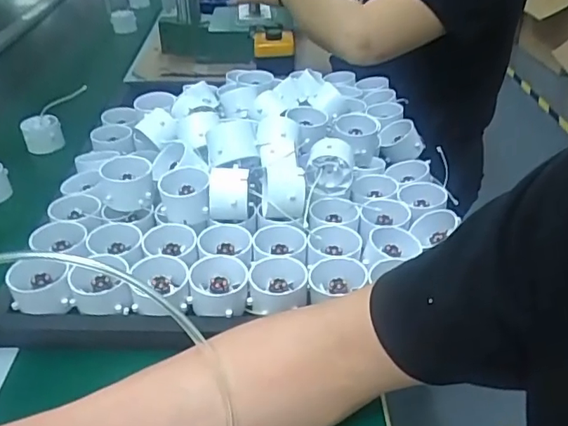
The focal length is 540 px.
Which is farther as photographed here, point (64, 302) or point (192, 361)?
point (64, 302)

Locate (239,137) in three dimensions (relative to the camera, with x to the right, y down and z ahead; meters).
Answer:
(-0.043, -0.071, 0.527)

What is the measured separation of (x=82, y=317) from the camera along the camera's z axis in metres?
0.448

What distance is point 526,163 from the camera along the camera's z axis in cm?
235.9

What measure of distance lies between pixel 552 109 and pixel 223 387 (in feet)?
7.892

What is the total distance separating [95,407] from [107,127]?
435mm

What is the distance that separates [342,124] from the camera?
0.627 metres

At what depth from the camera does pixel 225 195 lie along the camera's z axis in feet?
1.684

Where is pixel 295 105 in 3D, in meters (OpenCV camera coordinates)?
(0.014, -0.127, 0.661)

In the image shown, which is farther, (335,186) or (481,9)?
(481,9)

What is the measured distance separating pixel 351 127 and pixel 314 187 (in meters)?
0.113

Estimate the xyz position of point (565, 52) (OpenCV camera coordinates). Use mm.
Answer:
(1158, -657, 2322)

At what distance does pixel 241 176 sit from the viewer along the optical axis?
0.515 metres

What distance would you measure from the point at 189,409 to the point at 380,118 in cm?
48.7

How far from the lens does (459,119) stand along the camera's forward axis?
96.3 centimetres

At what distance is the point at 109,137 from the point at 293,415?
448mm

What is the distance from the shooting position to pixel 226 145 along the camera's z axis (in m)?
0.520

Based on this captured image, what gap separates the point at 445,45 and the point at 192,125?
1.593 ft

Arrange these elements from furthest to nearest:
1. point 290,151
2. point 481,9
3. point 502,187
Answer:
point 502,187 > point 481,9 > point 290,151

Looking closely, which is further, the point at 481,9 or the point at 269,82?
the point at 481,9

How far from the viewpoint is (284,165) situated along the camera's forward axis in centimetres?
53.0

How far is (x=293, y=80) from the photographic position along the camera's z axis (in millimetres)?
704

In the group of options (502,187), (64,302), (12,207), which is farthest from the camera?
(502,187)
